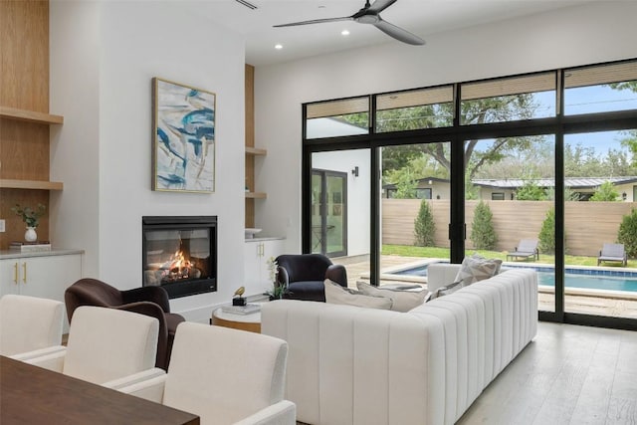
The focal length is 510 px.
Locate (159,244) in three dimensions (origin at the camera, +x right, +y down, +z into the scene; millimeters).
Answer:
(-1696, 340, 5426)

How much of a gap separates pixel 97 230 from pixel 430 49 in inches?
175

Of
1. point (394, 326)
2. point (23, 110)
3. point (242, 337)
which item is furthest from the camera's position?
point (23, 110)

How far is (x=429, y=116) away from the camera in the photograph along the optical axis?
6516 mm

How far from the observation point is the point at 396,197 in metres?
6.82

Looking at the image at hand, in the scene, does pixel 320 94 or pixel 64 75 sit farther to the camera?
pixel 320 94

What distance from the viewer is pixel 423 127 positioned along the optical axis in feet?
21.5

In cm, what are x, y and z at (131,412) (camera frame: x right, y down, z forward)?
(-49, 52, 132)

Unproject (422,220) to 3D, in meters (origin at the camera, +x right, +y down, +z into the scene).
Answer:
(1.35, 0.10, 6.58)

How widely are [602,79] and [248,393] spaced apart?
546 centimetres

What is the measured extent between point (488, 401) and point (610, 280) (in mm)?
3097

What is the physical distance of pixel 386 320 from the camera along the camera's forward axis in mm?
2580

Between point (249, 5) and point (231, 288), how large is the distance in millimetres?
3284

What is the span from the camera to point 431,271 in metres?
5.34

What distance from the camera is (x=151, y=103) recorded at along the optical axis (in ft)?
17.2

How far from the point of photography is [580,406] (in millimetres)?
3160

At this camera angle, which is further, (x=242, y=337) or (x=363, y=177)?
(x=363, y=177)

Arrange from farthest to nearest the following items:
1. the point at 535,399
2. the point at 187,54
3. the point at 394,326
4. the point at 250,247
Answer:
the point at 250,247
the point at 187,54
the point at 535,399
the point at 394,326

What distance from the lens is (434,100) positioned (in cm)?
648

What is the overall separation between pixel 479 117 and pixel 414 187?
3.90 ft

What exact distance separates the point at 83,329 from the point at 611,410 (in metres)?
3.02

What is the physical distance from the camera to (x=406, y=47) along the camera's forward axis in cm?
660

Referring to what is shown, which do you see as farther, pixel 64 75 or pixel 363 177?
pixel 363 177
